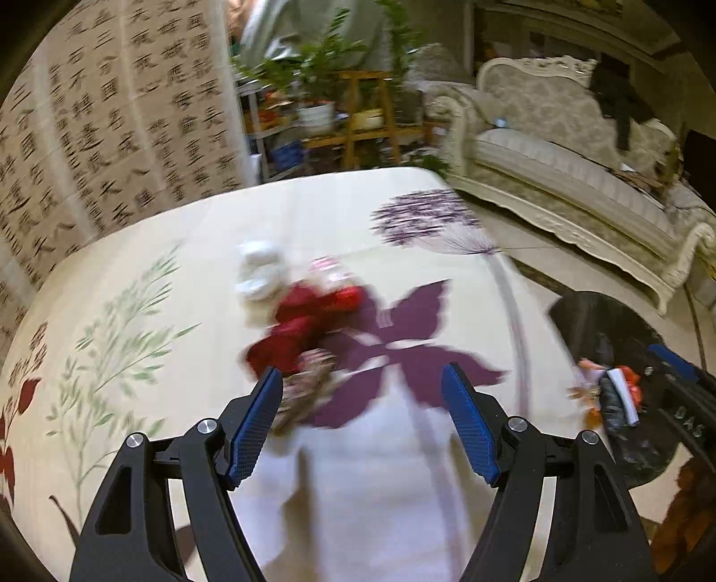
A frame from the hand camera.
Q1. Can you tell me whether the brownish patterned scrap at (x=308, y=385) or the crumpled white paper wad at (x=260, y=272) is closer to the camera?
A) the brownish patterned scrap B) the crumpled white paper wad
A1. A)

Q2. Between the table at (x=134, y=250) and the crinkled red wrapper at (x=308, y=323), how far is it?
A) 191 millimeters B) 307 millimeters
A2. B)

Q3. Q: distance between the pink-and-white packet at (x=328, y=268) and the brownish patterned scrap at (x=308, y=385)?
A) 136 millimeters B) 79 millimeters
A3. B)

Q4. 270 millimeters — is the pink-and-white packet at (x=328, y=268) closer than that to the camera?
A) No B) Yes
A4. B)

Q5. Given the table at (x=134, y=250) and the crinkled red wrapper at (x=308, y=323), return the one farther from the camera.
A) the table B) the crinkled red wrapper
A5. A)

Q6. Looking at this photo, what's the depth of the point at (x=418, y=71)?
A) 1086 millimeters B) 301 millimeters C) 572 millimeters D) 2063 millimeters
A6. D)

